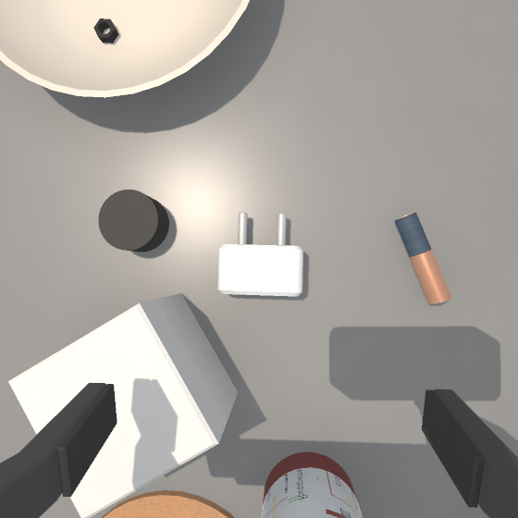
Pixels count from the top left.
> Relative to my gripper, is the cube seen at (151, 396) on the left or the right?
left
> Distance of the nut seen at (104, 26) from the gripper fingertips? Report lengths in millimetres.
201 millimetres
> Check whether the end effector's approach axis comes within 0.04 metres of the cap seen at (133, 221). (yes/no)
no
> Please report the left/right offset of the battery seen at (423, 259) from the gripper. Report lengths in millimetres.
72 millimetres right
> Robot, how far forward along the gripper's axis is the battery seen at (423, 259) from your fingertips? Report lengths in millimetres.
73 millimetres
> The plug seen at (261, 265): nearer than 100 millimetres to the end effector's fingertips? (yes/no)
yes
